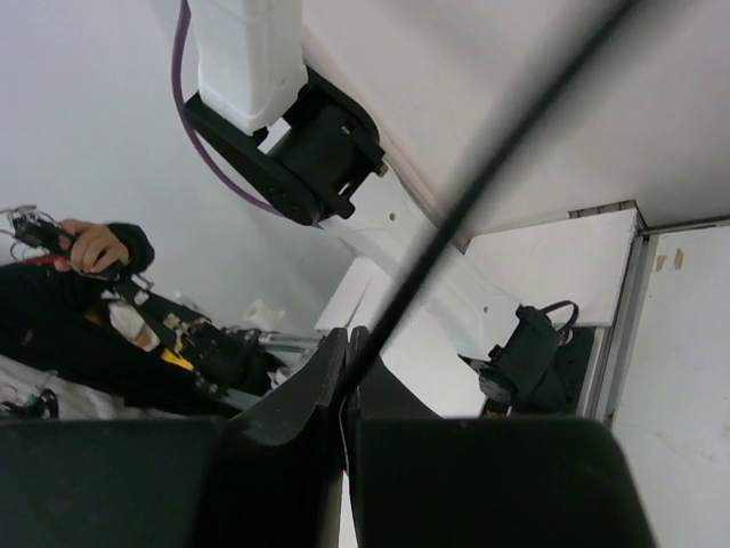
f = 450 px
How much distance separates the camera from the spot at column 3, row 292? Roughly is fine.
Approx. 0.85 meters
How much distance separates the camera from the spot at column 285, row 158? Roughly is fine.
Approx. 0.33 meters
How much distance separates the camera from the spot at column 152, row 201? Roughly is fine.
Approx. 1.32 meters
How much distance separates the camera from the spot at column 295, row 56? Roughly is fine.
Approx. 0.29 meters
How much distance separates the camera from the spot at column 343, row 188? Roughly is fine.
Approx. 0.35 meters
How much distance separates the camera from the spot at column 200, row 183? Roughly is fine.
Approx. 1.21 meters
